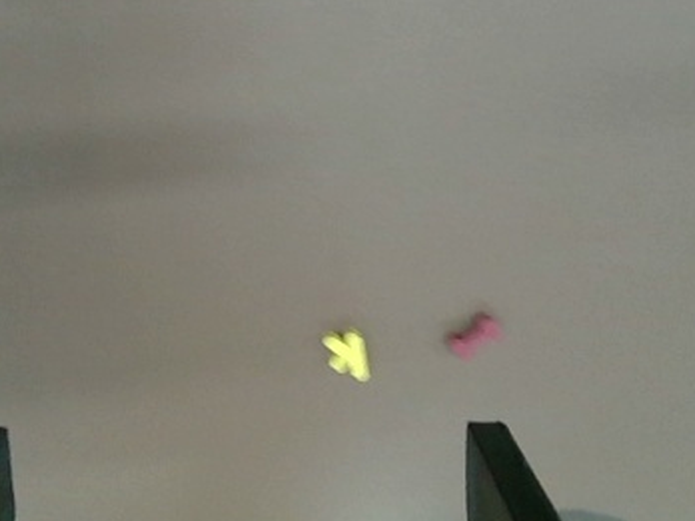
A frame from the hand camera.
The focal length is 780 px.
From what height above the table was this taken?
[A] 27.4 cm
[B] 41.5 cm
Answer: B
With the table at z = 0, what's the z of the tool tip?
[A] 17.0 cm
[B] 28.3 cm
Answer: B
